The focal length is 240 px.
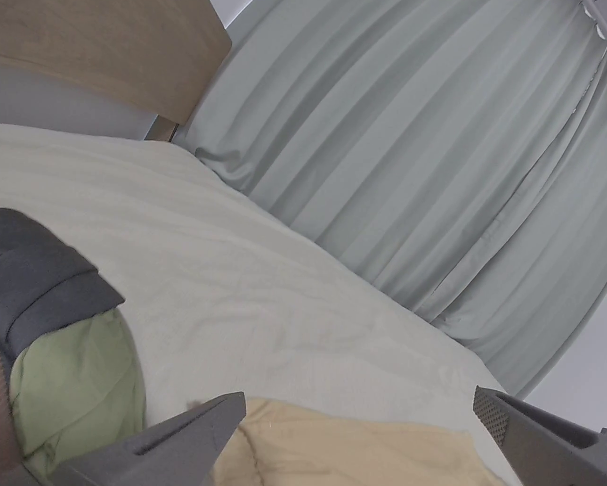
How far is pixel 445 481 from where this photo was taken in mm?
172

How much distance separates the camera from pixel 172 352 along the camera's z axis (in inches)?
7.93

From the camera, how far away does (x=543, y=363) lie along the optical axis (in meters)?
1.123

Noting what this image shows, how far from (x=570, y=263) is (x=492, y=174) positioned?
92.6 centimetres

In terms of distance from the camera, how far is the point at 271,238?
703 mm

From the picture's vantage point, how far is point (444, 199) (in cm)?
98.1

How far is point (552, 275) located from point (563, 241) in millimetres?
231

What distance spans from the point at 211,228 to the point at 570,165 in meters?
1.769

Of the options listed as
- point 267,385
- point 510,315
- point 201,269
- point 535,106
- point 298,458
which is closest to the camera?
point 298,458

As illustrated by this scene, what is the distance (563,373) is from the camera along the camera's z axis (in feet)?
3.261

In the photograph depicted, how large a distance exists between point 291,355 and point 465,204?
1108 mm

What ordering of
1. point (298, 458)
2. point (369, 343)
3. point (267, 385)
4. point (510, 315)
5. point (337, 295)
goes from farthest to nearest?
point (510, 315) > point (337, 295) > point (369, 343) > point (267, 385) > point (298, 458)

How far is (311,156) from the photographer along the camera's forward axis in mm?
1012

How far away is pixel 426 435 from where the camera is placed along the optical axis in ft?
0.851

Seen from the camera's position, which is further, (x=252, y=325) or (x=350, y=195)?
(x=350, y=195)

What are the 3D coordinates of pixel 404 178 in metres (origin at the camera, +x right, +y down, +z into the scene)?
(0.421, -0.286, 0.976)

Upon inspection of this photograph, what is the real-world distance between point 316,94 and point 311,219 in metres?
0.518

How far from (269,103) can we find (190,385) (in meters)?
0.998

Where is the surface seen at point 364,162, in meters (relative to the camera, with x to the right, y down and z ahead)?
(0.243, -0.338, 0.981)

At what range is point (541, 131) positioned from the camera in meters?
0.878

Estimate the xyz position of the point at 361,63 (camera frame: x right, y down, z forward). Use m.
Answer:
(0.202, -0.740, 0.867)

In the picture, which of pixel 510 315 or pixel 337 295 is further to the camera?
pixel 510 315
